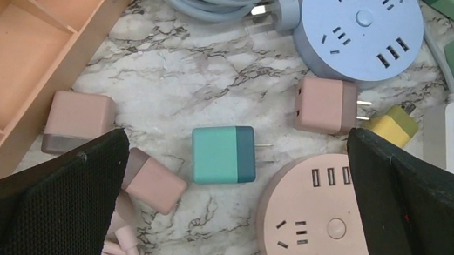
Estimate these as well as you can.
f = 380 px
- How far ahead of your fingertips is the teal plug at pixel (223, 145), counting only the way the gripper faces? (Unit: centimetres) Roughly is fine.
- 6 cm
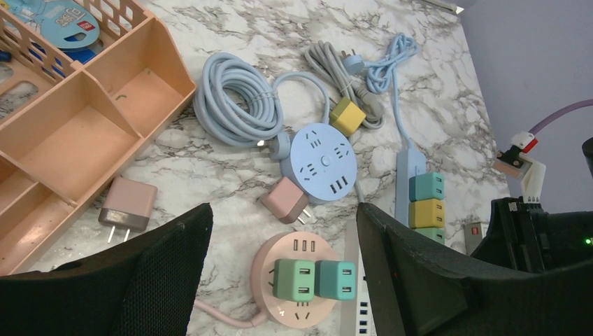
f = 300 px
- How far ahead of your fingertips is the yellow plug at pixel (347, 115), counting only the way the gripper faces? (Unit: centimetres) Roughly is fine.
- 27 cm
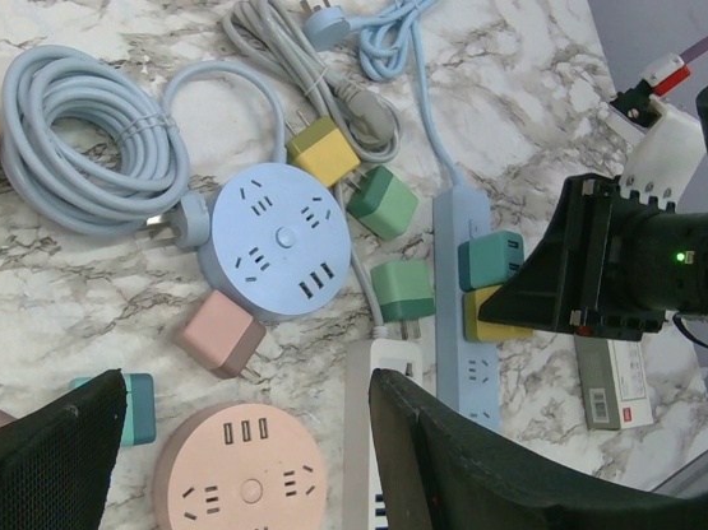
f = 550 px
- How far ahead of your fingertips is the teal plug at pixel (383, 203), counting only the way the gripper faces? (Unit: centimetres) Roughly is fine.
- 26 cm
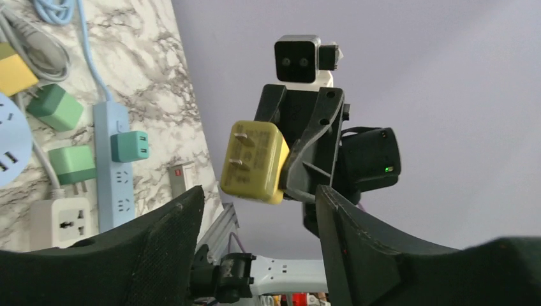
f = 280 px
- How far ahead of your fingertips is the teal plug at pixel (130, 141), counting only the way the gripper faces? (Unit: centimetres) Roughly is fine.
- 19 cm
